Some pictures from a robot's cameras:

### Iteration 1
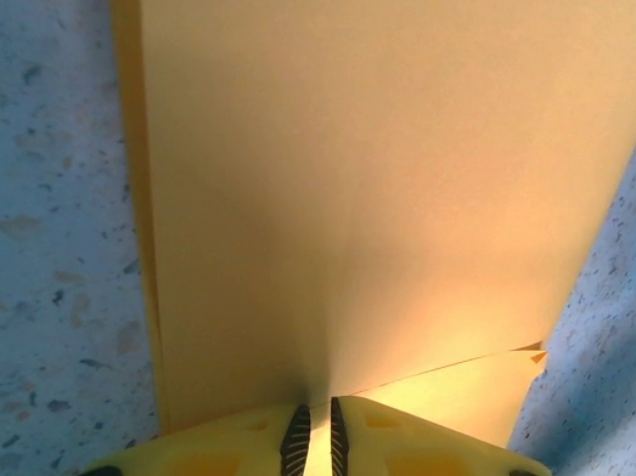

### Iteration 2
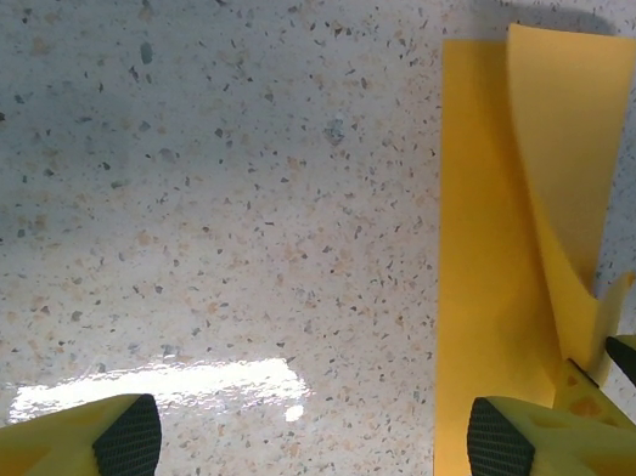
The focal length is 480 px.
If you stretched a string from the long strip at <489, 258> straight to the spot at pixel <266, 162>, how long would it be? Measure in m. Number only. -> 0.11
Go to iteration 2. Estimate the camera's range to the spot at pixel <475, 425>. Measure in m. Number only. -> 0.09
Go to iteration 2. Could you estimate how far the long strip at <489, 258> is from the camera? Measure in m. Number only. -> 0.21
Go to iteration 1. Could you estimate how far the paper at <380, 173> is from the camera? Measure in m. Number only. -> 0.08
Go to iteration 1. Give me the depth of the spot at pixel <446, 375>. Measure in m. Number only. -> 0.11
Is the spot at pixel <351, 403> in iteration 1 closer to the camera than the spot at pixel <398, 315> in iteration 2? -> Yes.
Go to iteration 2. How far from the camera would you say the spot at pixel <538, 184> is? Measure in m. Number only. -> 0.21
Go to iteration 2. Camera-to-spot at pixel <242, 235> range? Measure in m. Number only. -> 0.15
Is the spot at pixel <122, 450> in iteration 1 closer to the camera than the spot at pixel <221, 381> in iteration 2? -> Yes.
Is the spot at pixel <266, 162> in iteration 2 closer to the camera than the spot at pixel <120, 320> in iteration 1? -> No.
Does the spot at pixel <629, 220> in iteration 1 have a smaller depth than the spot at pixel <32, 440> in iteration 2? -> No.
